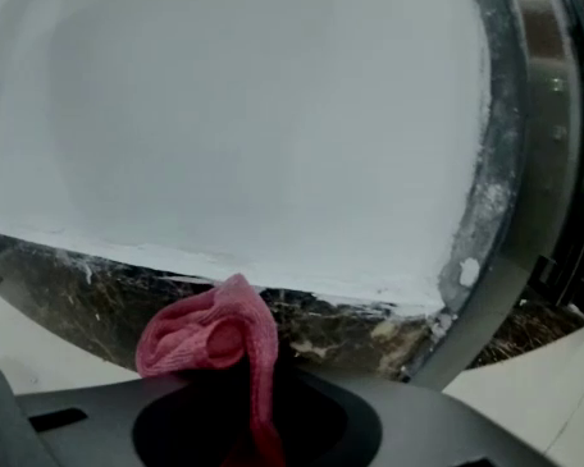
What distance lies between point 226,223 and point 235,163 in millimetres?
28

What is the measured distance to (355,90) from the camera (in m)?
0.074

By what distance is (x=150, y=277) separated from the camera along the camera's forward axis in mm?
84

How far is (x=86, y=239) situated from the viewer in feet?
0.274

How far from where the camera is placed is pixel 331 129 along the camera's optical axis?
0.079 m

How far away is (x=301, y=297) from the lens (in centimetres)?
9.3

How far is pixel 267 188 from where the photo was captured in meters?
0.085

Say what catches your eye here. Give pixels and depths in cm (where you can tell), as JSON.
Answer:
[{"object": "white wall", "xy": [222, 104], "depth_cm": 7.3}, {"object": "pink-red cloth", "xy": [214, 339]}, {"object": "dark marble baseboard", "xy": [146, 293], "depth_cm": 8.6}]

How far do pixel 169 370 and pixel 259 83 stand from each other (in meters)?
0.134

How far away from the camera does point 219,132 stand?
2.99 inches

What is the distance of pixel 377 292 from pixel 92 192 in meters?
0.172

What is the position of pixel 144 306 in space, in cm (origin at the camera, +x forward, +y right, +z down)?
(8.7, -8.7, 4.2)

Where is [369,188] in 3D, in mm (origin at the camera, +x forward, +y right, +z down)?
(87, 36, -21)

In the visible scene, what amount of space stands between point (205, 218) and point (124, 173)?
0.052 metres

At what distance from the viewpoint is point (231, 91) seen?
2.81 inches

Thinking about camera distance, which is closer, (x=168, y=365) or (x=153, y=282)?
(x=168, y=365)

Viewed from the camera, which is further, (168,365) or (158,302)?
(158,302)
